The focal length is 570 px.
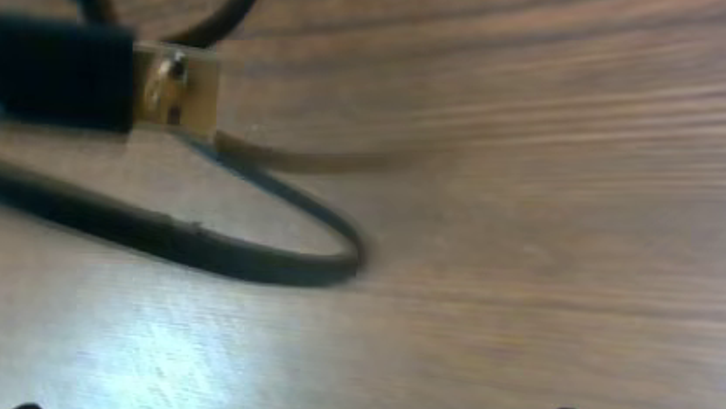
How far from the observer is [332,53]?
16.6 centimetres

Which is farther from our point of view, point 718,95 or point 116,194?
point 116,194

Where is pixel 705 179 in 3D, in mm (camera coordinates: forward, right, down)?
(138, 77, -5)

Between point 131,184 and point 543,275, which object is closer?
point 543,275

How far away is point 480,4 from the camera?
0.149m

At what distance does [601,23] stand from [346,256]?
90 millimetres

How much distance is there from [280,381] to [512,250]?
93 mm

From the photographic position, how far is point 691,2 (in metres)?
0.133

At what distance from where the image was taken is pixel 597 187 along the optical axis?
147 mm

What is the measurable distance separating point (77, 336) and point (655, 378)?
0.216 m

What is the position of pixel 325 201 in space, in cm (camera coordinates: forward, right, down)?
(17.6, -1.2, -0.1)

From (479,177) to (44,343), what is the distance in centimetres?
21.0

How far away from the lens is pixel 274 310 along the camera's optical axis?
191 mm

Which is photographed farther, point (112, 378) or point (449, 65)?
point (112, 378)

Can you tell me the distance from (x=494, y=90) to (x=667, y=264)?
0.059 meters

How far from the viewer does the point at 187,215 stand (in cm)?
19.7

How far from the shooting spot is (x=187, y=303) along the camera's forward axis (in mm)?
205

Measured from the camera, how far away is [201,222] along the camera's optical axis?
0.641 ft

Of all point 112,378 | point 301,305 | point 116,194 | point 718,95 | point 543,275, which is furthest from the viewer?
point 112,378

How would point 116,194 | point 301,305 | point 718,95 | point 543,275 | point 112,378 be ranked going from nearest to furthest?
point 718,95
point 543,275
point 301,305
point 116,194
point 112,378

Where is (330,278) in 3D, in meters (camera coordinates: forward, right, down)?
(0.180, -0.011, 0.024)

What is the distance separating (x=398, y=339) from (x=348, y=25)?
94 mm

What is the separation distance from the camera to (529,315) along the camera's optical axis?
15.9 cm
